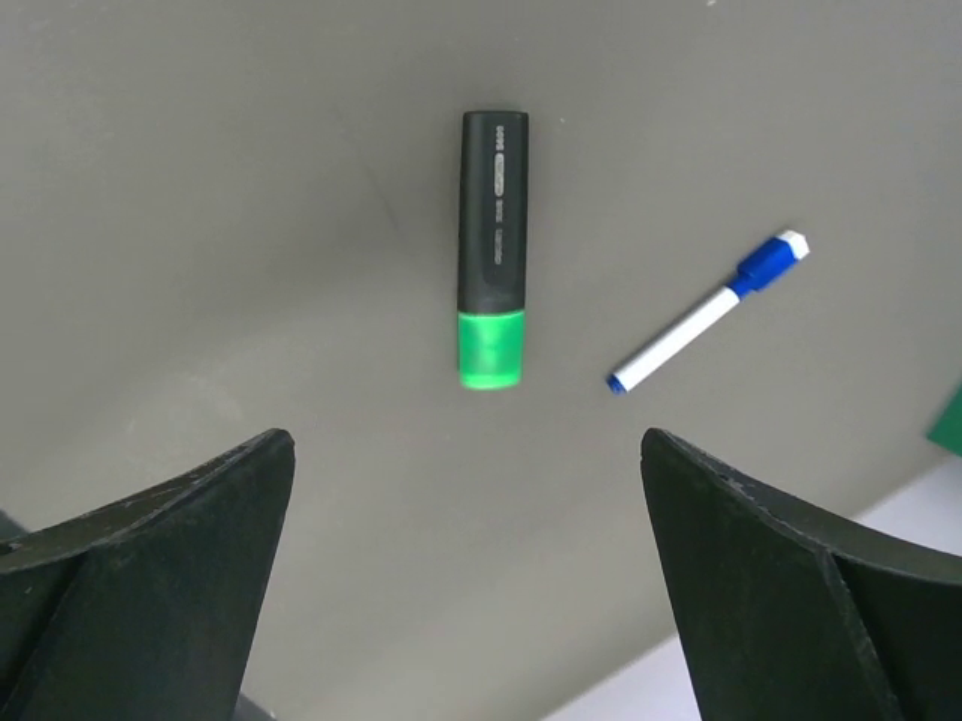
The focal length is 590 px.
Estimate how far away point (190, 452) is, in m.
0.234
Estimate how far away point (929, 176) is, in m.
0.290
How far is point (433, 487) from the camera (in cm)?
27.8
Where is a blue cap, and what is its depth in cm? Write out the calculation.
Position in the image: (786, 248)
Edge pixels: (732, 291), (801, 236)
Apparent span = sqrt((801 - 732)**2 + (291 - 236)**2) = 88 px
True span ~ 4.1 cm
Depth = focal length * true span / apparent span = 590 * 4.1 / 88 = 27.5 cm
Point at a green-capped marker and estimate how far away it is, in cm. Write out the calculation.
Position in the image: (492, 233)
Edge pixels: (488, 388), (496, 112)
Apparent span = sqrt((496 - 488)**2 + (388 - 112)**2) = 276 px
True span ~ 10.4 cm
Depth = focal length * true span / apparent span = 590 * 10.4 / 276 = 22.2 cm
